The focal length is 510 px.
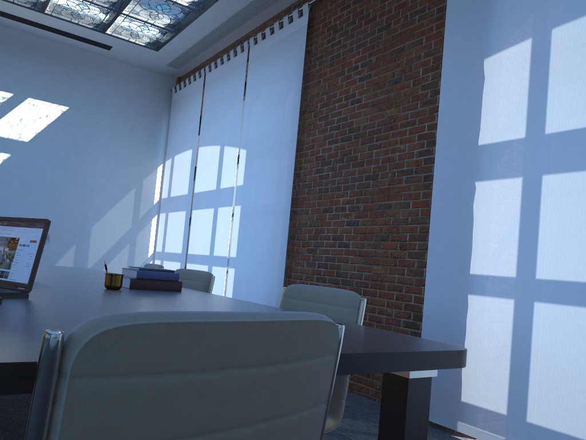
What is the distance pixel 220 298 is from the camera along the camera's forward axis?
8.40 feet

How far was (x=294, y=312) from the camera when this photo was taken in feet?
2.79

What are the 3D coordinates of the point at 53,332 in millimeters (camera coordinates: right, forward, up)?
(-276, 584, -106)

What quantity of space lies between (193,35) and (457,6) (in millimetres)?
4182

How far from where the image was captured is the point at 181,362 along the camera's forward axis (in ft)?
2.21

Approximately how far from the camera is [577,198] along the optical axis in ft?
9.37

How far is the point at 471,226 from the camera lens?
134 inches

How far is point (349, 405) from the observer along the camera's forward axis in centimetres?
386

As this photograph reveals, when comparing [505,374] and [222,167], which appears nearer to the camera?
[505,374]

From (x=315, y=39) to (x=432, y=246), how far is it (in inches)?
110

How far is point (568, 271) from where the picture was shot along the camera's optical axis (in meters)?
2.85

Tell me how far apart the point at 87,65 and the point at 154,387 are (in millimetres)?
8158

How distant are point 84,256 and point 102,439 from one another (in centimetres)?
767

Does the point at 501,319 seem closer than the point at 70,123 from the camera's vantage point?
Yes

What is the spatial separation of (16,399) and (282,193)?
3.07 m

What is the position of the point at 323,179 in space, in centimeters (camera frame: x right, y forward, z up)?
(30, 492, 59)

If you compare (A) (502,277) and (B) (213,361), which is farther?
(A) (502,277)

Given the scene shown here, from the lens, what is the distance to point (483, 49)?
11.4 ft

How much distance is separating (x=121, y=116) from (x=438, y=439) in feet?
22.4

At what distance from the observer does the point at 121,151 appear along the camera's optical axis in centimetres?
802

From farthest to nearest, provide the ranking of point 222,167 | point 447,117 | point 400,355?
point 222,167, point 447,117, point 400,355

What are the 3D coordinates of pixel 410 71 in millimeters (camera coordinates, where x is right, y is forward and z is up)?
(953, 4127, 1374)

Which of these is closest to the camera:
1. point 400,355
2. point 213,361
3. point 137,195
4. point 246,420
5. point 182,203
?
point 213,361
